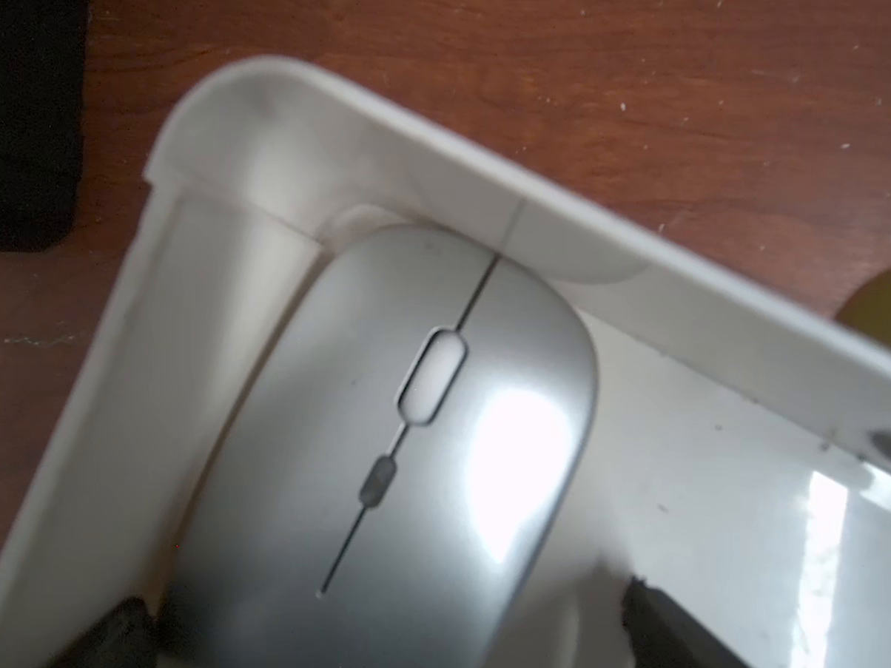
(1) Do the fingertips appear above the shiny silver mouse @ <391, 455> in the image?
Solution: No.
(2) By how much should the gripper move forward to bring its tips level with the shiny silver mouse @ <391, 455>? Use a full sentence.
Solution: Looking down the gripper's axis, the fingertips are behind the shiny silver mouse @ <391, 455> by 14 mm.
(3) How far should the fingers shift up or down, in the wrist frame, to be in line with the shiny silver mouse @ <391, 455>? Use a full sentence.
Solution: Measured in the wrist cam image, the shiny silver mouse @ <391, 455>'s vertical distance from the end effector's aim line is 24 mm up.
